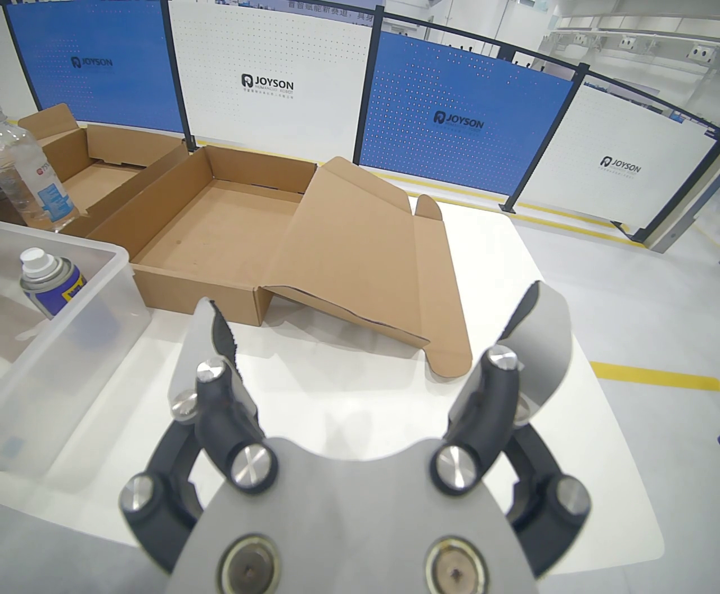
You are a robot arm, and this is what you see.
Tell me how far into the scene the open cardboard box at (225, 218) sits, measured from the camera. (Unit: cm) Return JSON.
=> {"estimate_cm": 44}
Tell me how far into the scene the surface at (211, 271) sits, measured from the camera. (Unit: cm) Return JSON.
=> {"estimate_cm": 36}
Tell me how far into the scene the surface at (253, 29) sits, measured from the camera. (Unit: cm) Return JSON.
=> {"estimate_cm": 177}
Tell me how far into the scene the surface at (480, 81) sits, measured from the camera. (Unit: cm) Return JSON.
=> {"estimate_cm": 186}
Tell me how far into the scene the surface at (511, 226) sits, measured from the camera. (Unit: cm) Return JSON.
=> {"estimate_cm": 57}
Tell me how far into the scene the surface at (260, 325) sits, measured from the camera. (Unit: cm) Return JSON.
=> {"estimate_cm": 32}
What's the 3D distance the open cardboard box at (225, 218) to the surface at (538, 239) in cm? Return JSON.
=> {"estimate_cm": 242}
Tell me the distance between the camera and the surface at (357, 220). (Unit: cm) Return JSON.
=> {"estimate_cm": 43}
